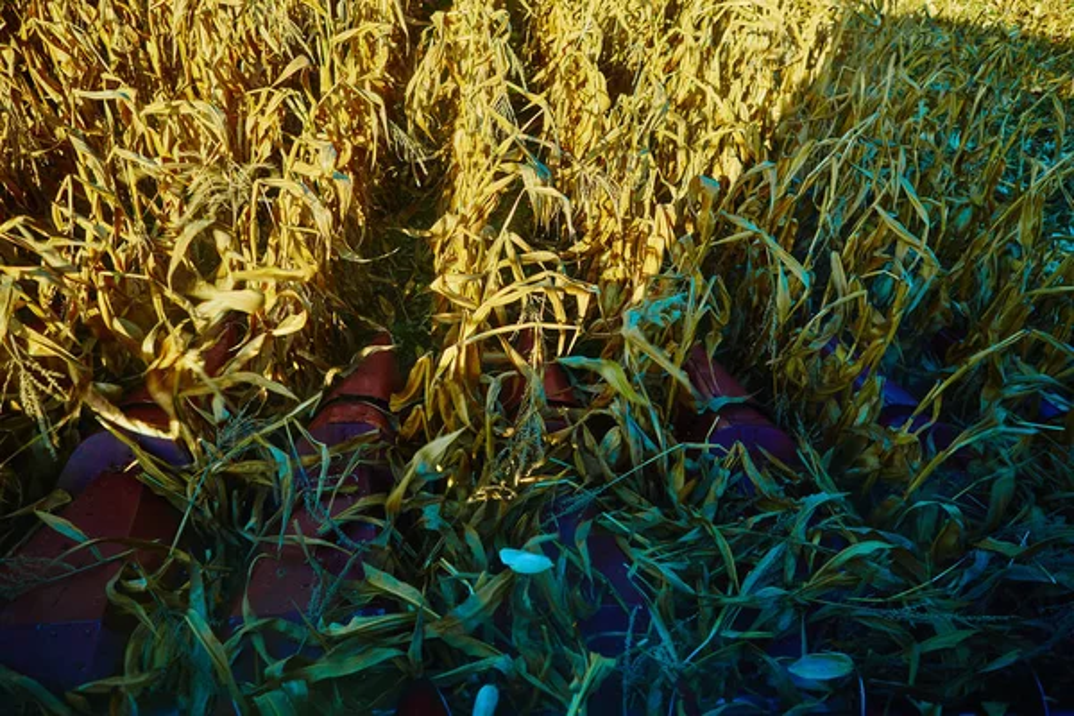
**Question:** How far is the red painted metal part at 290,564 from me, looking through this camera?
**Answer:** 6.9 feet.

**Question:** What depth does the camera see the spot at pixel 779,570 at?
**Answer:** 7.2 feet.

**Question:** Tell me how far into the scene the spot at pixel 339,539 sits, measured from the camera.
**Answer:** 7.1 feet.

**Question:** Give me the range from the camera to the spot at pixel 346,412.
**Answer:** 8.1 feet.

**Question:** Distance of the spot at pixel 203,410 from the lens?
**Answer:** 7.9 feet.

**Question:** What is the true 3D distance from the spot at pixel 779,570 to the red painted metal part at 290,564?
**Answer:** 4.0 feet.

